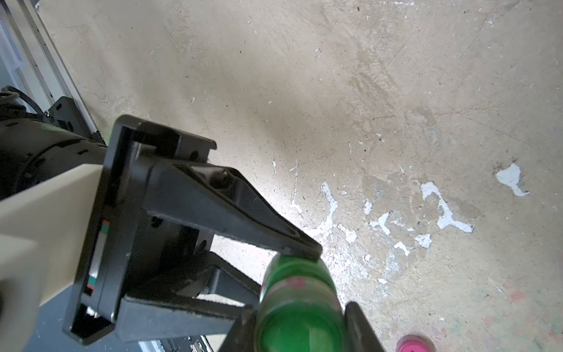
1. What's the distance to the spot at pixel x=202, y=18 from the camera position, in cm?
The camera is separated from the spot at pixel x=202, y=18 by 32.9 centimeters.
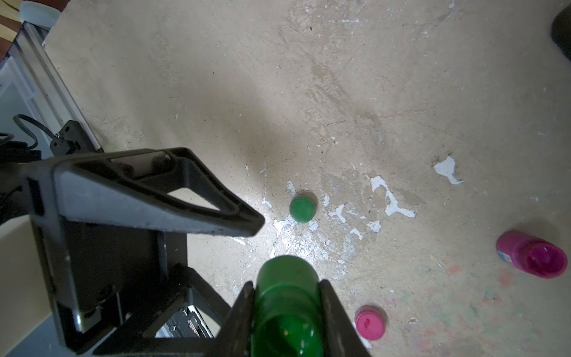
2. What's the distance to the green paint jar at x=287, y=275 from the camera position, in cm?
The camera is separated from the green paint jar at x=287, y=275 by 8.2 centimeters.
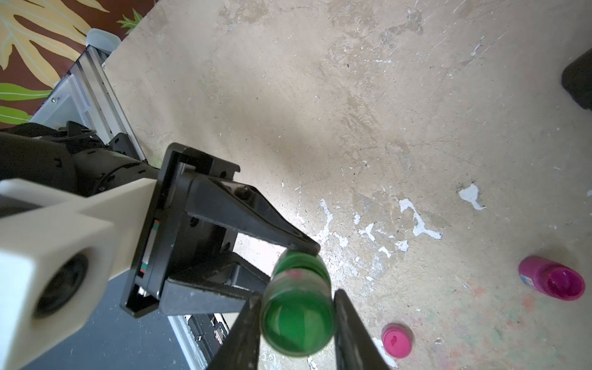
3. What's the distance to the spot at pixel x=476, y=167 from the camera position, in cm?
The camera is separated from the spot at pixel x=476, y=167 by 25.3 centimeters.
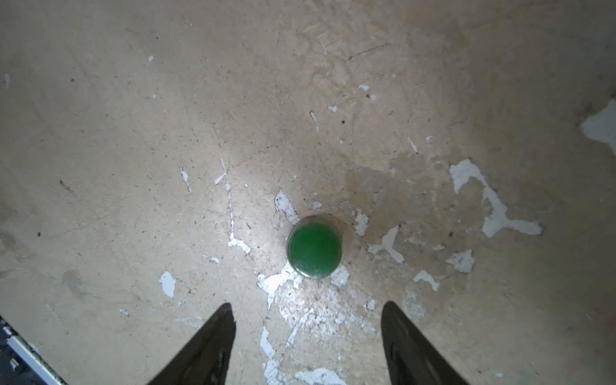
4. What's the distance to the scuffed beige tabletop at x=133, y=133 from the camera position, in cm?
The camera is separated from the scuffed beige tabletop at x=133, y=133 by 13.9 centimeters.
